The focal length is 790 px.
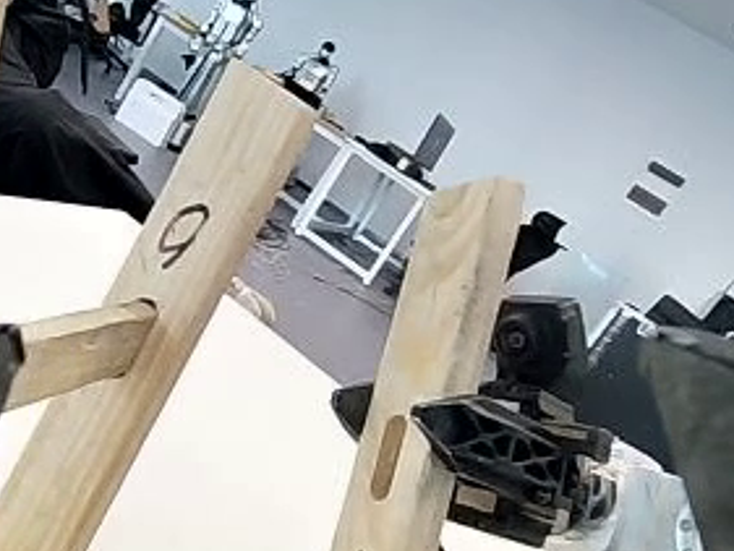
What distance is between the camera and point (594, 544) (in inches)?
13.14

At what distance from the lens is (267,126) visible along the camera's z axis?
25.6 cm

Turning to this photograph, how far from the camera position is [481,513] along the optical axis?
0.290m

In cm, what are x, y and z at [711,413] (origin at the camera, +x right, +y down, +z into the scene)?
(3.5, 1.4, 8.3)

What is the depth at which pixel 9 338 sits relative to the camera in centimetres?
9.1

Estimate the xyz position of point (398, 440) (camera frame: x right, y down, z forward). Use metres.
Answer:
(0.010, 0.056, 0.267)

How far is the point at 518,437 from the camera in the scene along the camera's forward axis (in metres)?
0.264

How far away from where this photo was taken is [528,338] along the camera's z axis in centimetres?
31.7

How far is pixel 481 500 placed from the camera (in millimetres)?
284

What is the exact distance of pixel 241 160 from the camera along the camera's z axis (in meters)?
0.258

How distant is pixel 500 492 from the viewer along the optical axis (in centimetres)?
26.9
